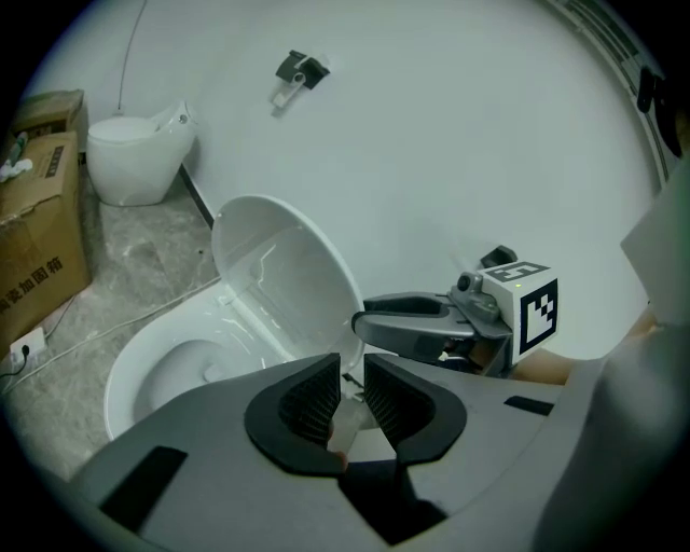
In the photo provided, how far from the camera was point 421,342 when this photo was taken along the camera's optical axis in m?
0.118

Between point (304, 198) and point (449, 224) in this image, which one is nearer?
point (449, 224)

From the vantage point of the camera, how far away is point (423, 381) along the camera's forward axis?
6.2 cm

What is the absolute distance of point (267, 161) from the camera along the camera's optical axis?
623 millimetres

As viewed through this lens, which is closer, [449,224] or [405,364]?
[405,364]

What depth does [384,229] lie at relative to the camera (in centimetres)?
58.4

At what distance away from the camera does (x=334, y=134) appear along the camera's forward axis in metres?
0.507

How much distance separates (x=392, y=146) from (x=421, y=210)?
0.249 m

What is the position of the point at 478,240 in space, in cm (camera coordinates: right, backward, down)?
(45.6, -48.8, -12.3)

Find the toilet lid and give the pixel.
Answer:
[283, 283]

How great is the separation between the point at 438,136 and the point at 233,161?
985 mm

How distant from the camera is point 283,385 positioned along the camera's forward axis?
0.204ft

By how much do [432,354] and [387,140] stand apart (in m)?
0.641

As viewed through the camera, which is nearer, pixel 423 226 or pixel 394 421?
pixel 394 421

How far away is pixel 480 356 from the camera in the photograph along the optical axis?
10.6 cm

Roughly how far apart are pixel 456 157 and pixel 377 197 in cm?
30.9

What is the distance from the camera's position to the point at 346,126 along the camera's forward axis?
0.484m

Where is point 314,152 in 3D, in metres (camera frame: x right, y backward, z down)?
(-0.141, -0.555, -0.491)
